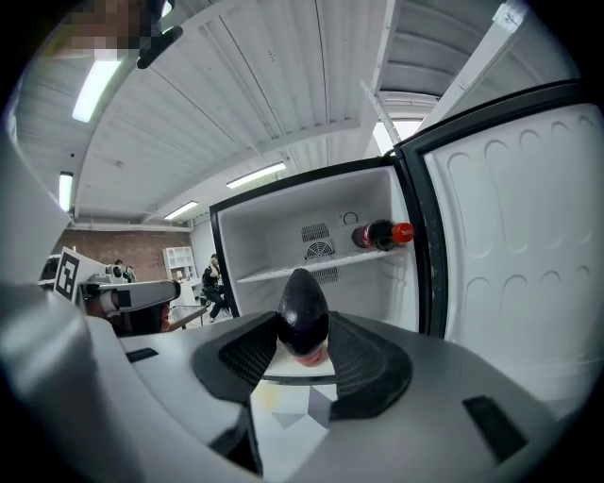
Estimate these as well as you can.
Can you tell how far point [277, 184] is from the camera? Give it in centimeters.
~26.1 cm
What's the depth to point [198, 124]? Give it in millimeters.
~1282 mm
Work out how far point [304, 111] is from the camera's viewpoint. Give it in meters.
~1.589 m
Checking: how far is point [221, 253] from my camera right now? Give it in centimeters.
~28.5 cm
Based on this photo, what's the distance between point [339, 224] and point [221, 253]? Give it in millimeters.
~342 mm
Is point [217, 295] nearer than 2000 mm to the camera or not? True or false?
false
